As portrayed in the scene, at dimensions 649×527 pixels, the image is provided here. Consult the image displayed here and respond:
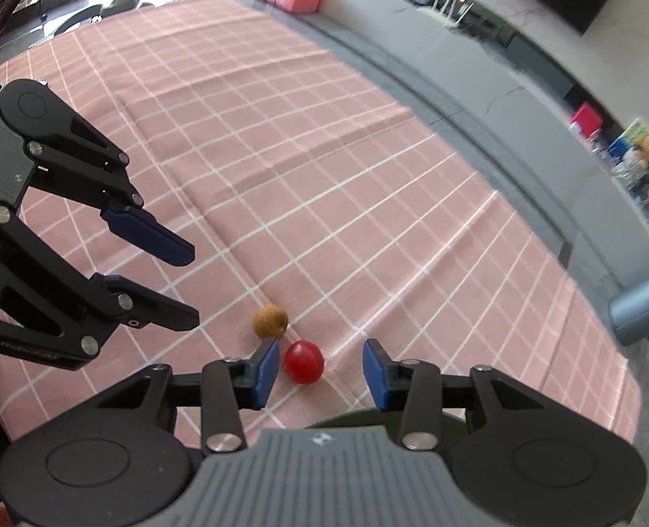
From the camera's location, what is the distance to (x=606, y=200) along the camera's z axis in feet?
3.486

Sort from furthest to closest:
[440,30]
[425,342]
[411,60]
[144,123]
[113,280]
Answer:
[411,60] → [440,30] → [144,123] → [425,342] → [113,280]

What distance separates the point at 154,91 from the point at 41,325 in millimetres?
352

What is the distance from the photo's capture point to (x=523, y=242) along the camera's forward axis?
14.71 inches

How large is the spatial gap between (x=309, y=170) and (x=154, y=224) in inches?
7.82

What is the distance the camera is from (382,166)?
0.358 m

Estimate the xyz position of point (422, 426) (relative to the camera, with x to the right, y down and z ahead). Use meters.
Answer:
(0.021, 0.035, 0.064)

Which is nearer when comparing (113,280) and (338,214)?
(113,280)

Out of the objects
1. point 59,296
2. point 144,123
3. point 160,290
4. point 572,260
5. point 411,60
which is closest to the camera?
point 59,296

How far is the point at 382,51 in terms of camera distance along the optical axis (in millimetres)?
1469

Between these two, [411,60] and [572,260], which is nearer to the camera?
[572,260]

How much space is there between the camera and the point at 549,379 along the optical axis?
285 mm

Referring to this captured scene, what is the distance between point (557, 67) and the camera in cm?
110.3

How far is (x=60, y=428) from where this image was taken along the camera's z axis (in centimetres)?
4.5

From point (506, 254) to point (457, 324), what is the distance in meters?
0.131

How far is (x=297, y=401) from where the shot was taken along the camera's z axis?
21.6cm

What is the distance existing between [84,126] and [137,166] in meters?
0.154

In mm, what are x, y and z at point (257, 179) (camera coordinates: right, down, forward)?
(-62, -78, 300)

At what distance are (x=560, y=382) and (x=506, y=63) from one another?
60.67 inches

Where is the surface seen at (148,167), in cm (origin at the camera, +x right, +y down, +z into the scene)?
(-16.4, -9.0, 27.3)

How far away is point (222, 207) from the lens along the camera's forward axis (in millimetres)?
274

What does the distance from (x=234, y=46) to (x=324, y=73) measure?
14.7 centimetres

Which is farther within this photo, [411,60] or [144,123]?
[411,60]
